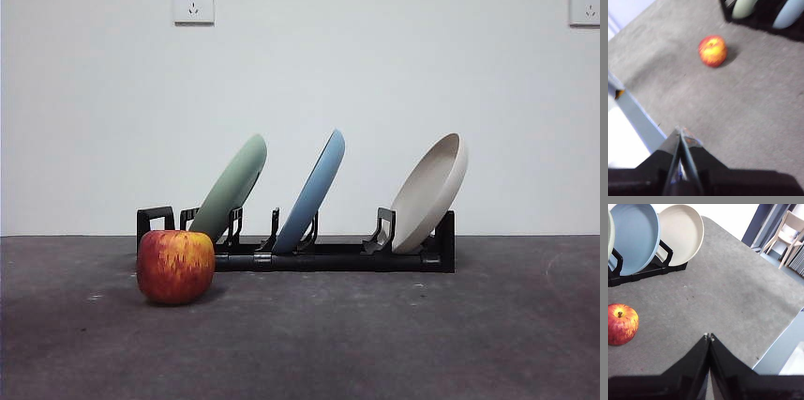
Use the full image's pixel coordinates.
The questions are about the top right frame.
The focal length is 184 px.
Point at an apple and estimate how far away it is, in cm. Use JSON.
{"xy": [713, 50], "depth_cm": 43.8}
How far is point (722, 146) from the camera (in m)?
0.366
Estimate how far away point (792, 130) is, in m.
0.332
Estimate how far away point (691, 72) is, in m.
0.511
